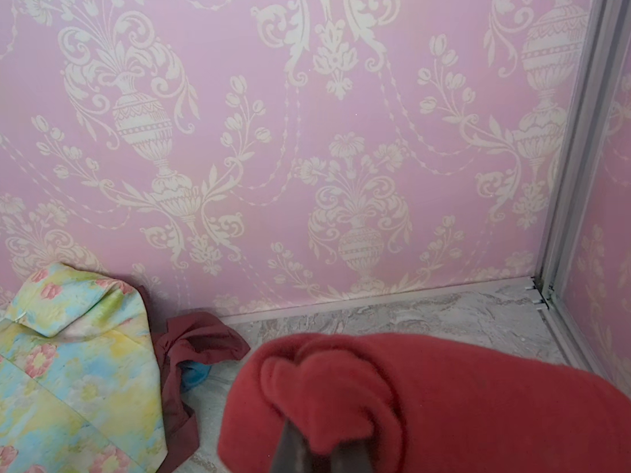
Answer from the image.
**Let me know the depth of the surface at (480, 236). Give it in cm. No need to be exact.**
67 cm

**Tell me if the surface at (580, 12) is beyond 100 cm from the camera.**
no

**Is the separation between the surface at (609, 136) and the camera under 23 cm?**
no

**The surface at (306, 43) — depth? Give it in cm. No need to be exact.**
47 cm

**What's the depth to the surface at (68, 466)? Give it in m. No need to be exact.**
0.52 m

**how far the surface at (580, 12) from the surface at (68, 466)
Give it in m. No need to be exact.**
0.83 m

